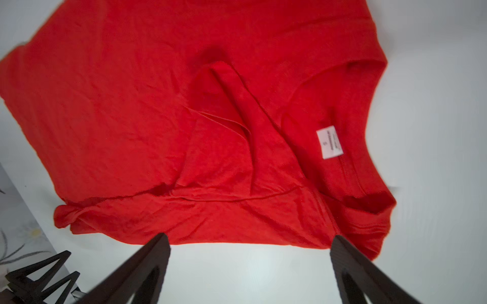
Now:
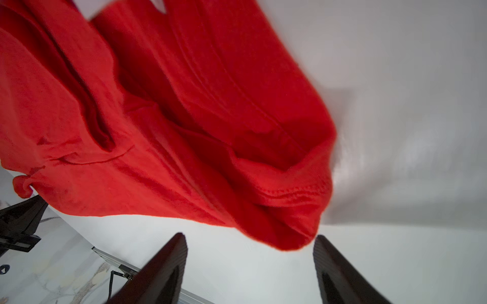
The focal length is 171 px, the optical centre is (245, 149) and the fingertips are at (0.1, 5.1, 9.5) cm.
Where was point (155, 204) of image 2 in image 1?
[256, 233]
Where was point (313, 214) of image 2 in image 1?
[380, 238]
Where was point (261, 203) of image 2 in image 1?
[350, 232]
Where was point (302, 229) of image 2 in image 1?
[373, 247]
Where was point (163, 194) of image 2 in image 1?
[274, 226]
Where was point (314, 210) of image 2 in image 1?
[381, 236]
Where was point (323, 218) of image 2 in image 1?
[384, 241]
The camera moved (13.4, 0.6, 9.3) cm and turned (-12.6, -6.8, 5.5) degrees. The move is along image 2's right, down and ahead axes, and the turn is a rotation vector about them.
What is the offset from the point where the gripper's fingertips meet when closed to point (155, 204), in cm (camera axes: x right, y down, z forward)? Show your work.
In image 1: (256, 233)
Lens distortion: small
Corrected for the turn = (256, 233) rotated by (12.6, 6.8, -5.5) degrees = (281, 189)
Disparity in x = 281 - 155 = 126 px
Pixels from centre = 281 - 245 = 36 px
Depth = (focal length * move right - pixels from centre * move ahead) / disparity = (171 * 13.4 - 36 * 9.3) / 126 = (2291.4 - 334.8) / 126 = 1956.6 / 126 = 15.5 cm
Right of the camera ≈ -8.2 cm
Down from the camera ≈ 4.7 cm
From the fingertips = (right, down, depth) - fingertips = (-8.2, 4.7, 15.5) - (0.1, 5.1, 9.5) = (-8.3, -0.4, 6.0) cm
Between the fingers? no
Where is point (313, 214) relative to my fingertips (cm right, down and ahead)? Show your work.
In image 1: (380, 238)
Lens distortion: small
Corrected for the turn = (380, 238) rotated by (12.6, 6.8, -5.5) degrees = (410, 187)
Disparity in x = 410 - 313 = 97 px
Pixels from centre = 410 - 245 = 165 px
Depth = (focal length * move right - pixels from centre * move ahead) / disparity = (171 * 13.4 - 165 * 9.3) / 97 = (2291.4 - 1534.5) / 97 = 756.9 / 97 = 7.8 cm
Right of the camera ≈ 3.1 cm
Down from the camera ≈ 2.8 cm
From the fingertips = (right, down, depth) - fingertips = (3.1, 2.8, 7.8) - (0.1, 5.1, 9.5) = (3.0, -2.3, -1.7) cm
Between the fingers? no
